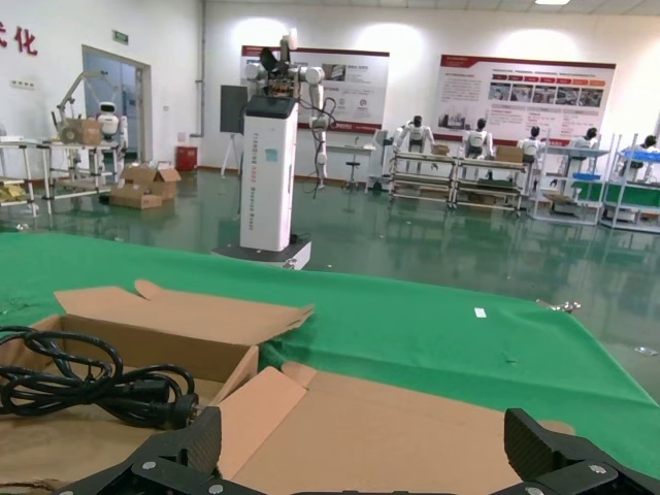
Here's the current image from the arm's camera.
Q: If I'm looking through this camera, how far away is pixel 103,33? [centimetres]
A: 516.0 centimetres.
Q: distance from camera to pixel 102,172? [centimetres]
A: 500.7 centimetres.
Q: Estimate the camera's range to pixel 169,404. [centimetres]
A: 37.4 centimetres.
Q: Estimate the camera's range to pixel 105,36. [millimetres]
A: 5177 millimetres.
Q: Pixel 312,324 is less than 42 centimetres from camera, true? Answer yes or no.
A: No.
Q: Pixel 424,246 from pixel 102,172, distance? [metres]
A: 4.022 metres.
